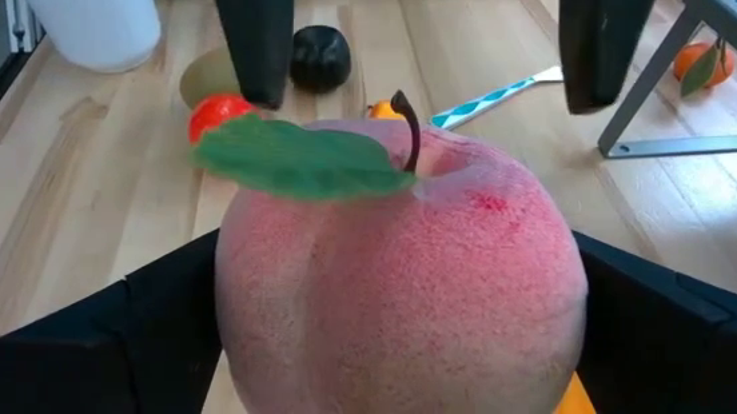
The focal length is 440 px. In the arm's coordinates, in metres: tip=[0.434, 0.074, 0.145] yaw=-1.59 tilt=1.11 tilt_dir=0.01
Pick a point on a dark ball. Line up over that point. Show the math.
Dark ball: at (321, 67)
Spot straight below the gripper: (398, 246)
Gap right in the image: about -0.047 m
Gap up in the image: about 0.247 m
Image right, in the arm's axes = (cos(yaw), sin(yaw)) = (cos(-1.59), sin(-1.59)) = (-0.019, -1.000)
Image up, in the arm's axes = (-sin(yaw), cos(yaw)) = (1.000, -0.019)
Move = gap right * image right + gap up * image up = -0.047 * (-0.019, -1.000) + 0.247 * (1.000, -0.019) = (0.248, 0.042) m
New position = tip + move = (0.434, 0.074) + (0.248, 0.042) = (0.682, 0.116) m
Length of the move = sqrt(0.248^2 + 0.042^2) = 0.252 m
Lined up to begin with (within 0.02 m)? 0.252 >= 0.02, so no
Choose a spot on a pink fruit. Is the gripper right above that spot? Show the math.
Pink fruit: at (401, 298)
Spot straight below the gripper: (398, 246)
Gap right in the image: about -0.002 m
Gap up in the image: about -0.031 m
Image right, in the arm's axes = (cos(yaw), sin(yaw)) = (cos(-1.59), sin(-1.59)) = (-0.019, -1.000)
Image up, in the arm's axes = (-sin(yaw), cos(yaw)) = (1.000, -0.019)
Move = gap right * image right + gap up * image up = -0.002 * (-0.019, -1.000) + (-0.031) * (1.000, -0.019) = (-0.031, 0.003) m
New position = tip + move = (0.434, 0.074) + (-0.031, 0.003) = (0.403, 0.077) m
Length of the move = sqrt((-0.031)^2 + 0.003^2) = 0.031 m
Lined up (within 0.02 m)? 0.031 >= 0.02, so no
